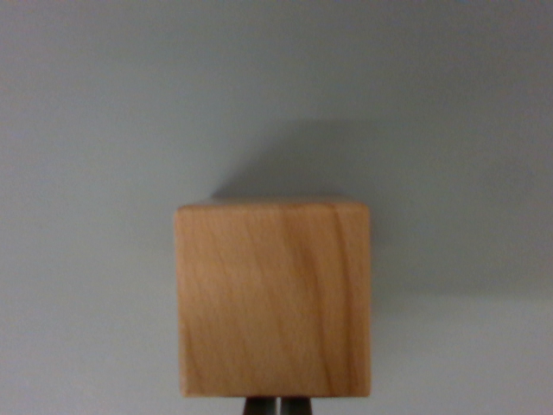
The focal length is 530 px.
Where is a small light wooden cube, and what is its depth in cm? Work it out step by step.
Position in the image: (273, 285)
Opposite edges: (178, 297), (369, 297)
Span in the image = 369 - 178 = 191 px
Physical span ≈ 4.2 cm
Distance from the camera = focal length × physical span / span in the image = 530 × 4.2 / 191 = 11.7 cm
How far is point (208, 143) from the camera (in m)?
0.159
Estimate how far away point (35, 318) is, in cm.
16.4
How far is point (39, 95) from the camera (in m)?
0.158
